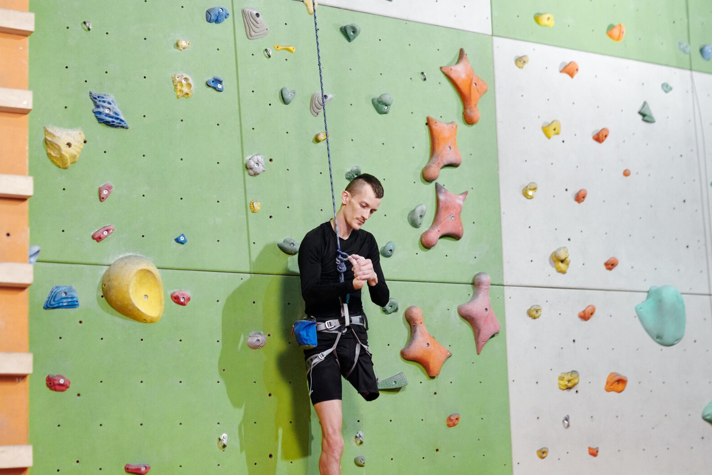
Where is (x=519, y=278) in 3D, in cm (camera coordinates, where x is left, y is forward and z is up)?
(-81, 482, -20)

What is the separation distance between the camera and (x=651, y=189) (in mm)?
5445

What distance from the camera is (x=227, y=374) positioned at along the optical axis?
3839 millimetres

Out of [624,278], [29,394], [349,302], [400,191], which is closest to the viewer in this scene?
[29,394]

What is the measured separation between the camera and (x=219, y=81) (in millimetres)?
3981

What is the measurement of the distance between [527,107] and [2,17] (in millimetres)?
3035

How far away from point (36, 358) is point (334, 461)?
1.16 meters

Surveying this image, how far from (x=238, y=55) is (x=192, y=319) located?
1156 mm

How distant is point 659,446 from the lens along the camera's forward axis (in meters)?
5.21

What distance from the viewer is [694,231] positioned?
5593mm

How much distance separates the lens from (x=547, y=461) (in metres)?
4.75

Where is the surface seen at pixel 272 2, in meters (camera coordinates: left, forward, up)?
(0.37, 4.18, 1.04)

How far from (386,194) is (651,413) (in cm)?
197

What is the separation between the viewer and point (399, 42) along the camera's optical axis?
456cm

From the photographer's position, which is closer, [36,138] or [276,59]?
[36,138]

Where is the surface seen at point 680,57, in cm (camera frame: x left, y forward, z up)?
(-189, 571, 106)

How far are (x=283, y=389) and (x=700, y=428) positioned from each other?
8.58 feet

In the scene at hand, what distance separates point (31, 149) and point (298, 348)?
1.37m

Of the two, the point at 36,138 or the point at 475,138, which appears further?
the point at 475,138

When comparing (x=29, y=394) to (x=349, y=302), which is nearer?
(x=29, y=394)

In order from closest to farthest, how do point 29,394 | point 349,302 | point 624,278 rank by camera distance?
point 29,394 < point 349,302 < point 624,278

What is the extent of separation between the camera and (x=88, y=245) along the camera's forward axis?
358 centimetres

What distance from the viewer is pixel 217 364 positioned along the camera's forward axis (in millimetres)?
3820
